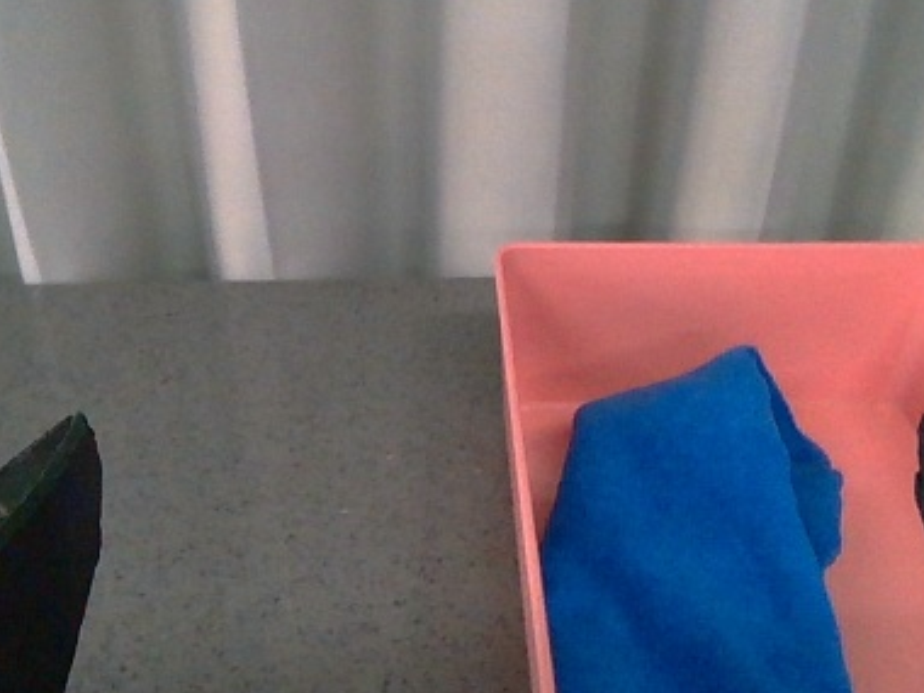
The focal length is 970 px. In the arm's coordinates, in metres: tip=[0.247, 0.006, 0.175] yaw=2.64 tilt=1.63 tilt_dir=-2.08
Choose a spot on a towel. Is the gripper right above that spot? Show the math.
Towel: pixel (696, 596)
Where the gripper would land: below the image
Gap right in the image ~ 0.103 m
Gap up in the image ~ 0.198 m
Image right, in the arm's axes = (cos(yaw), sin(yaw)) = (cos(2.64), sin(2.64)) = (-0.877, 0.481)
Image up, in the arm's axes = (-sin(yaw), cos(yaw)) = (-0.481, -0.877)
Move = gap right * image right + gap up * image up = 0.103 * (-0.877, 0.481) + 0.198 * (-0.481, -0.877) = (-0.186, -0.124) m
Goal = tip + move = (0.247, 0.006) + (-0.186, -0.124) = (0.061, -0.118) m
Length of the move = sqrt((-0.186)**2 + (-0.124)**2) = 0.224 m
Lined up (within 0.02 m)? 0.224 >= 0.02, so no
